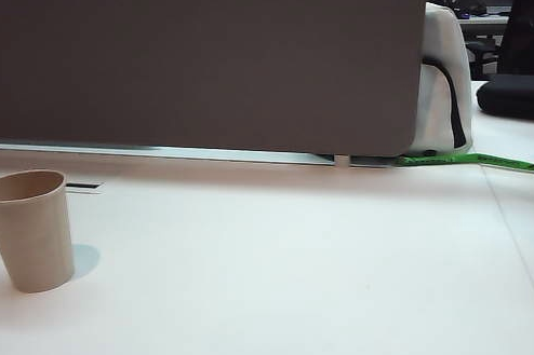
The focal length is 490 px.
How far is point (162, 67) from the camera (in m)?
0.70
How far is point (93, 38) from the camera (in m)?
0.70
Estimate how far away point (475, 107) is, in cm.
104.1
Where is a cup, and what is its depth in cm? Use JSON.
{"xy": [24, 202], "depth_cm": 39.4}
